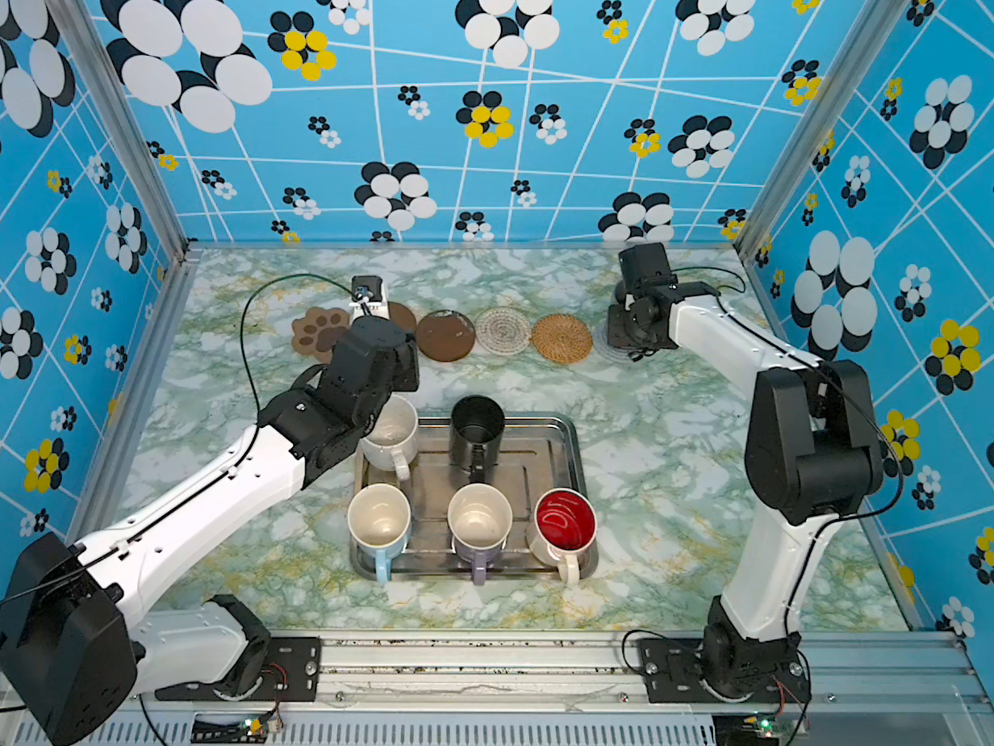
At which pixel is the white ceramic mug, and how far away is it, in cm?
(396, 433), 95.0 cm
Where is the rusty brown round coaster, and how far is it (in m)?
(445, 334), 1.089 m
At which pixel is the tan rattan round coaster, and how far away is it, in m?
(561, 338), 1.080 m
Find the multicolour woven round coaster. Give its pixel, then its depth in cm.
(501, 332), 108.5 cm
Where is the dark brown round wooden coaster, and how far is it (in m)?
(401, 316), 1.112 m
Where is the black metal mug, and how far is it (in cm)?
(478, 422), 91.8 cm
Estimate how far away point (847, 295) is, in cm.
98.1
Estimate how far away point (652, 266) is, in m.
0.797
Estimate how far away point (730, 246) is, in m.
1.248
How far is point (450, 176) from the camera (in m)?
1.150
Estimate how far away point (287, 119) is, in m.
1.048
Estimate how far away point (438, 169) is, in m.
1.137
